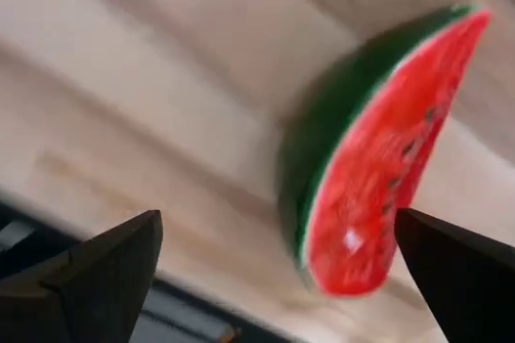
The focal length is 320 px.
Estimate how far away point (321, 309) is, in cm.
22.1
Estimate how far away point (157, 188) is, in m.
0.17
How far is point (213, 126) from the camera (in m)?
0.15
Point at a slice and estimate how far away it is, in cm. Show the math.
Location: (375, 177)
Edges: (300, 109), (427, 160)
Apparent span = √((427 - 300)² + (160 - 109)²) = 137 px
Real span ≈ 6.2 cm
Depth = focal length × real span / apparent span = 320 × 6.2 / 137 = 14.5 cm
